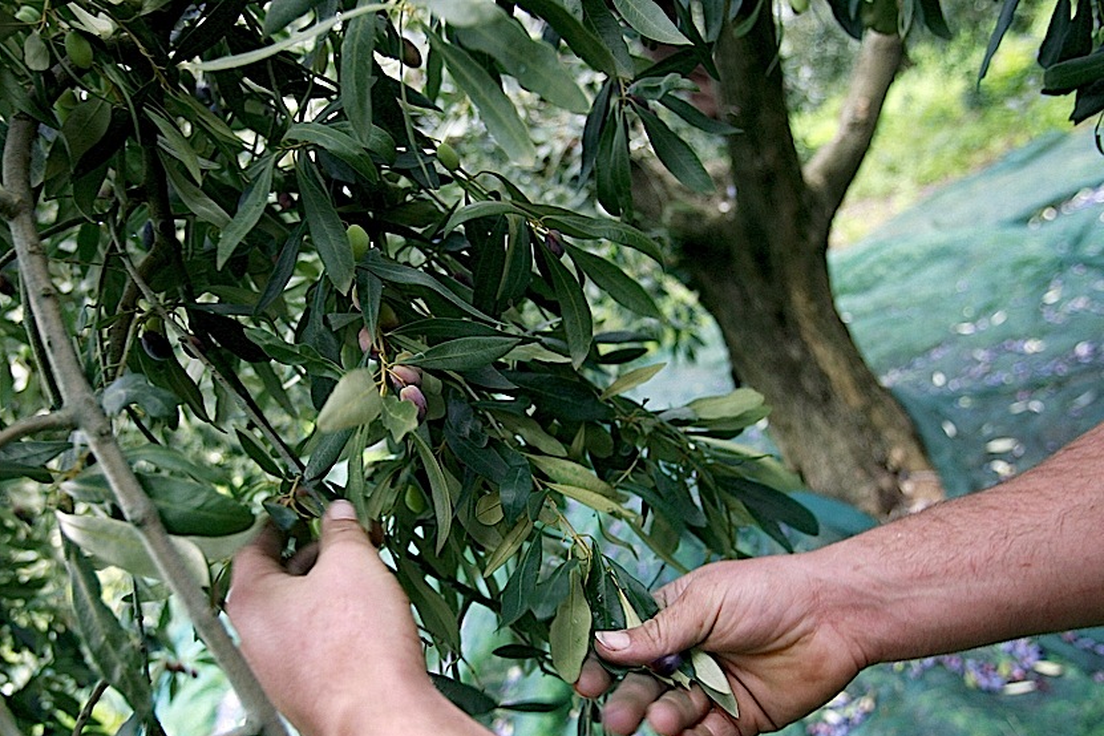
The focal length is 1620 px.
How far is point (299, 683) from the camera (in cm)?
74.4
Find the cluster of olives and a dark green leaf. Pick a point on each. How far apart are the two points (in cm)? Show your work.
Cluster of olives: at (385, 322), depth ~ 89.6 cm
Dark green leaf: at (359, 73), depth ~ 78.1 cm
Gap in the image plane ~ 11.4 cm
Depth gap = 89.6 - 78.1 = 11.5 cm
Total distance = sqrt(gap in the image plane**2 + depth gap**2) = sqrt(11.4**2 + 11.5**2) = 16.2 cm
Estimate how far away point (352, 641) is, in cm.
74.4
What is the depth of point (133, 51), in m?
0.899
